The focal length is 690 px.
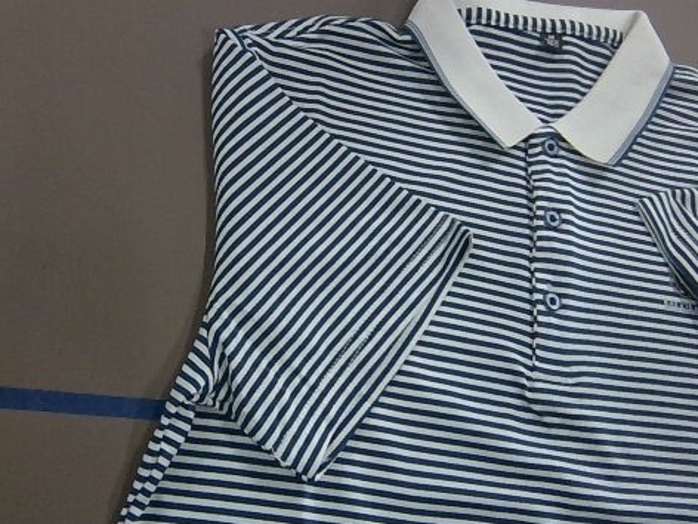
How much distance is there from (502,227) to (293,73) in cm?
15.2

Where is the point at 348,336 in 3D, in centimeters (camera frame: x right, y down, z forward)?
(0.0, 3.9, 35.8)

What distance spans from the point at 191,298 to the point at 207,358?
36 millimetres

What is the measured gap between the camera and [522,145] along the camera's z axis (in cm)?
43.1

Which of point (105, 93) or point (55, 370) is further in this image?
point (105, 93)

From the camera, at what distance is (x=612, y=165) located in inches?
16.91

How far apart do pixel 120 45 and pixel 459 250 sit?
8.77 inches

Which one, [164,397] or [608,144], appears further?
[608,144]

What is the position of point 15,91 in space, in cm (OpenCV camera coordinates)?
(-17.7, -9.1, 35.8)

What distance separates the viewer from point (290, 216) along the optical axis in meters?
0.37

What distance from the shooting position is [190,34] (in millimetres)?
398

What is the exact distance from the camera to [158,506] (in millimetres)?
310

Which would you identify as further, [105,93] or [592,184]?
[592,184]

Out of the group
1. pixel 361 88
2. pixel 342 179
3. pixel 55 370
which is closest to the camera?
pixel 55 370

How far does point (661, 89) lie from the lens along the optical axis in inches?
18.21

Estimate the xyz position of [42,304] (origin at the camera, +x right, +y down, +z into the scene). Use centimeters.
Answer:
(-14.9, 2.0, 32.7)

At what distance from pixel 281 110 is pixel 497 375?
0.19 m

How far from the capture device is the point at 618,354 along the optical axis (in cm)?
39.8

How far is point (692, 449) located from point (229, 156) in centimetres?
30.4

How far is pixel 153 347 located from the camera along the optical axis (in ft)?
1.10

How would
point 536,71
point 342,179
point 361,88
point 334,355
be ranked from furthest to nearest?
point 536,71 > point 361,88 > point 342,179 > point 334,355

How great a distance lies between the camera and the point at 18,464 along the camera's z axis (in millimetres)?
302

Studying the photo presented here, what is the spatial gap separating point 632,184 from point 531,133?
76 millimetres
